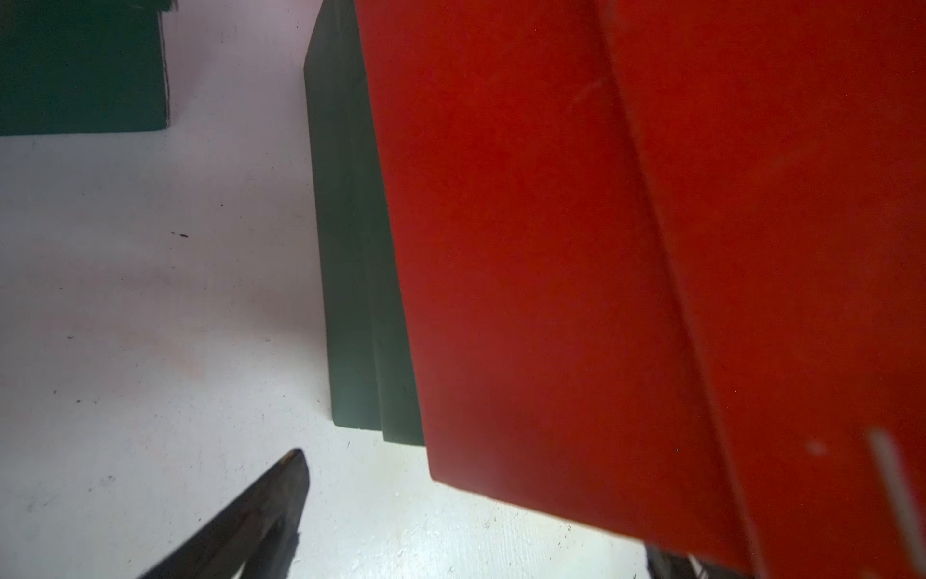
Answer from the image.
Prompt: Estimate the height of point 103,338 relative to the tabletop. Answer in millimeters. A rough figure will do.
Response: approximately 0 millimetres

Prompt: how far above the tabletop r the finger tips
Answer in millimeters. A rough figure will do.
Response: approximately 135 millimetres

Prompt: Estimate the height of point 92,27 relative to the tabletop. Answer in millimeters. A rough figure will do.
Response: approximately 66 millimetres

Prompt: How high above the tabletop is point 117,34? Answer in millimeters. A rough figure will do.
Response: approximately 64 millimetres

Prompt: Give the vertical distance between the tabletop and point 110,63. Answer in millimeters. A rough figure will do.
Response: approximately 48 millimetres

